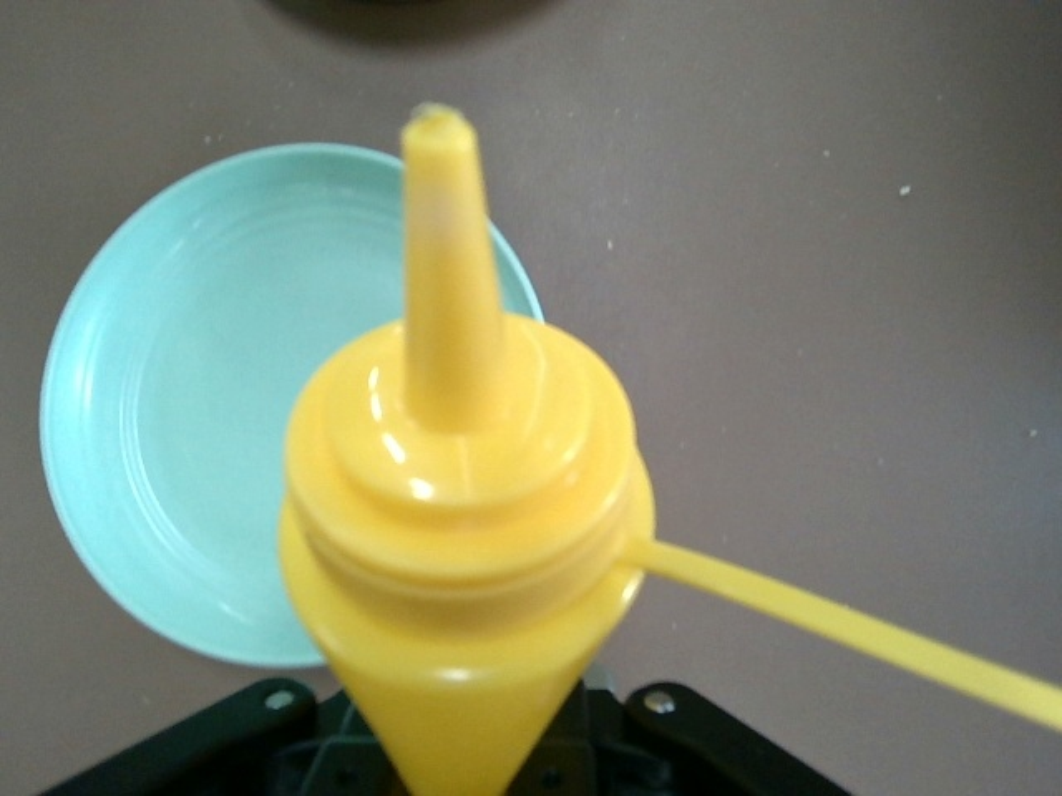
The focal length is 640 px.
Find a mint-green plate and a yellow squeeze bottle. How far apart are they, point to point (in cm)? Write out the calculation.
Mint-green plate: at (259, 264), depth ≈ 26.8 cm
Yellow squeeze bottle: at (470, 496), depth ≈ 10.6 cm
Offset in the image plane ≈ 12.8 cm
Depth offset = 26.8 - 10.6 = 16.2 cm
Total distance = √(offset in the image plane² + depth offset²) = √(12.8² + 16.2²) = 20.6 cm
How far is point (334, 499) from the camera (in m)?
0.11
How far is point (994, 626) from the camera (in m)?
0.24
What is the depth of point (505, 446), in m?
0.11
